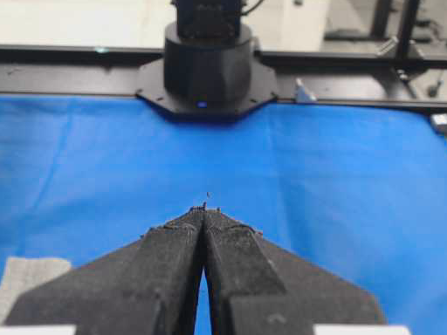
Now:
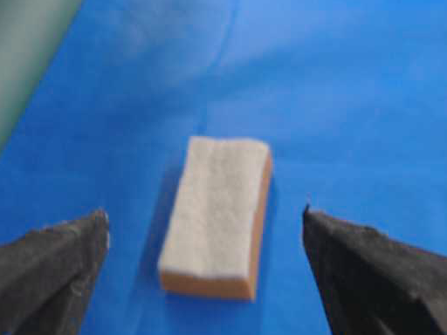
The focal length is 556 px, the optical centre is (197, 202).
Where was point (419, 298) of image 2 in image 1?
on the gripper
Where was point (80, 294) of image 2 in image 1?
on the gripper
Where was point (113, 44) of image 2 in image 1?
out of view
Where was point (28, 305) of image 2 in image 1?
on the gripper
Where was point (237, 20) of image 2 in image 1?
[53, 177]
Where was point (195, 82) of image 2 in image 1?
[15, 221]
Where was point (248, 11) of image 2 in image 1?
[62, 171]
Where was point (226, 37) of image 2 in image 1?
[43, 189]
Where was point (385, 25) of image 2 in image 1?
[163, 185]
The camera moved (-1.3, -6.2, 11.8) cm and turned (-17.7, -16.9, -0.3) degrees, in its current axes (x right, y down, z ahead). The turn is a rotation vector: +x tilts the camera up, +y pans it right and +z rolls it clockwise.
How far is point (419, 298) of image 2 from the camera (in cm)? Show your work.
Match in image 1: it moves with the camera, so can't triangulate
Estimated depth ≈ 9.2 cm
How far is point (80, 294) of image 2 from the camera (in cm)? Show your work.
Match in image 1: it moves with the camera, so can't triangulate
Estimated depth ≈ 14.3 cm
